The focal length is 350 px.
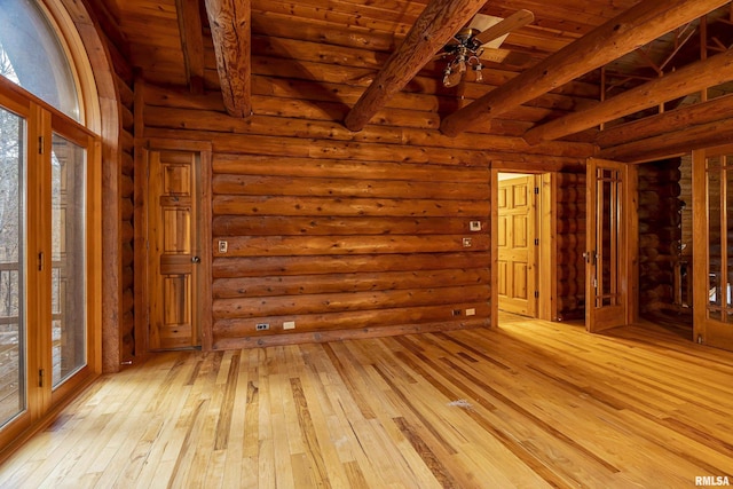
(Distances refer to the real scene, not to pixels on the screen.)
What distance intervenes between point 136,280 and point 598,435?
163 inches

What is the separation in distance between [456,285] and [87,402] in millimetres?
3966

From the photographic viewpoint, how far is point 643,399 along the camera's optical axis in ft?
8.82

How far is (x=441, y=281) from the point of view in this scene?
4.68m

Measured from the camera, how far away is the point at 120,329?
3.28 m

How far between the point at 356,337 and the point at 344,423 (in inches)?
77.1

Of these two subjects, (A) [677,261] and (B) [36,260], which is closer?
(B) [36,260]

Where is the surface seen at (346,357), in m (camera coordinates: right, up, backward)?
(-0.21, -1.17, -3.64)

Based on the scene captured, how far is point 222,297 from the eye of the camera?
3896 mm

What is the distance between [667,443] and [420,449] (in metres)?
1.48

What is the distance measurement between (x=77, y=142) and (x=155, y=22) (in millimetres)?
1299

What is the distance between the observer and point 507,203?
19.4ft

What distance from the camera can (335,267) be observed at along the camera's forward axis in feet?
13.9

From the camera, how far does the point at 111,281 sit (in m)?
3.17

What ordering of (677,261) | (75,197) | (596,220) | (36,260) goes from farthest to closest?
(677,261) → (596,220) → (75,197) → (36,260)

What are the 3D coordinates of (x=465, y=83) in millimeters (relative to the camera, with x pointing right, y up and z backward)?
(1317, 2147, -4688)

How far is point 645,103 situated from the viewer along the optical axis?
11.6ft

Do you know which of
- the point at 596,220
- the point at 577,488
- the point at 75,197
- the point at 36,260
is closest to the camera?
the point at 577,488

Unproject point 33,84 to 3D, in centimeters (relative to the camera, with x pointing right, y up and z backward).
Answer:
(-225, 108, -238)

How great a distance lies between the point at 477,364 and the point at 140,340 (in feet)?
11.3

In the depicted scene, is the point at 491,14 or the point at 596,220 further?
the point at 596,220

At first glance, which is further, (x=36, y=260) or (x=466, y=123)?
(x=466, y=123)

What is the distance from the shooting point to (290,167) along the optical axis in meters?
4.06
